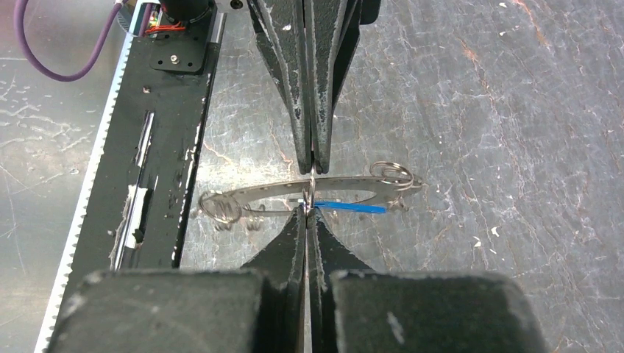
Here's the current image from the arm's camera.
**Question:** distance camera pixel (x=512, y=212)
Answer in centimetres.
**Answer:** 36.1 centimetres

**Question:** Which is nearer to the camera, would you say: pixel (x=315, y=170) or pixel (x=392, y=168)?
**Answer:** pixel (x=315, y=170)

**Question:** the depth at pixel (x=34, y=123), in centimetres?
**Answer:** 39.8 centimetres

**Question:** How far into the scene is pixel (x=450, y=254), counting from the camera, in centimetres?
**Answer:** 35.0 centimetres

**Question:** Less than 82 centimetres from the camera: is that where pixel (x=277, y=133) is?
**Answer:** yes

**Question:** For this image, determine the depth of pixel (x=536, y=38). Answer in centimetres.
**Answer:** 42.0 centimetres

